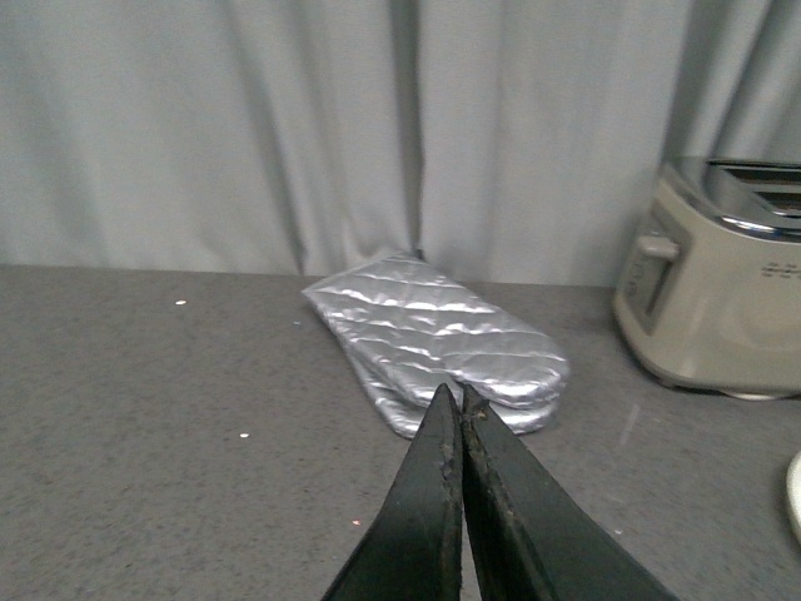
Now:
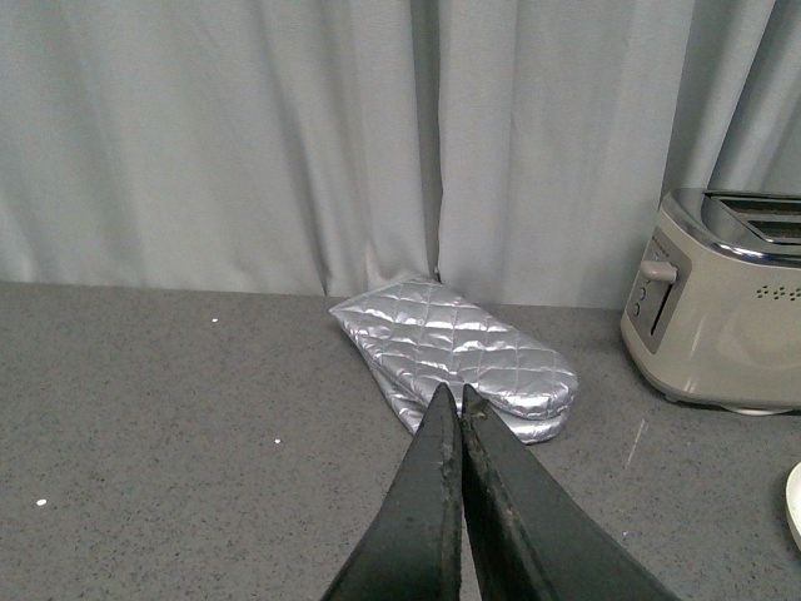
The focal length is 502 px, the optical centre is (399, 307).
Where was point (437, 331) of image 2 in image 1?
[418, 312]
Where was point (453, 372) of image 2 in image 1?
[435, 358]
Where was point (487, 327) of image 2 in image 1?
[472, 308]
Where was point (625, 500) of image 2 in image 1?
[618, 495]
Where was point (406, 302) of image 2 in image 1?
[385, 282]
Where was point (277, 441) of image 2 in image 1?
[243, 435]
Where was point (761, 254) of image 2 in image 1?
[769, 228]
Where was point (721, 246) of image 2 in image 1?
[725, 219]
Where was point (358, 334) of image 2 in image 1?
[333, 318]
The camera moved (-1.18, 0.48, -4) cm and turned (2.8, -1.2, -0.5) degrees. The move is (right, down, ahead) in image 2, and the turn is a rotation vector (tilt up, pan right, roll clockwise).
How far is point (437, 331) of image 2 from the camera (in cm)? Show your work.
Match in image 1: (418, 312)
Lens distortion: small
With the camera's turn undone = (418, 312) rotated by (-2.8, 1.2, 0.5) degrees = (428, 337)
Shift in x = 428 - 437 = -9 px, too small to triangulate
Estimated depth ~ 56.9 cm
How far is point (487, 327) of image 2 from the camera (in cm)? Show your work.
Match in image 1: (472, 308)
Lens distortion: small
With the camera's turn undone = (472, 308) rotated by (-2.8, 1.2, 0.5) degrees = (483, 333)
Shift in y = 333 - 327 = 6 px, too small to triangulate
Estimated depth ~ 56.8 cm
